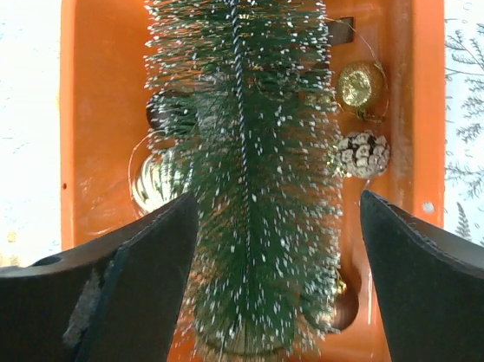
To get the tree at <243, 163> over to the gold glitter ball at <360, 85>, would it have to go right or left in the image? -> right
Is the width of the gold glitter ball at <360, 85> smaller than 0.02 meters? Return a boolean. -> False
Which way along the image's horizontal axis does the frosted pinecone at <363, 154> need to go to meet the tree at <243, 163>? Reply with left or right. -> left
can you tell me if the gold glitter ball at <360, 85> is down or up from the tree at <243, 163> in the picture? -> up
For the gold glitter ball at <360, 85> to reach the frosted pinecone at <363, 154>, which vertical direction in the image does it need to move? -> down
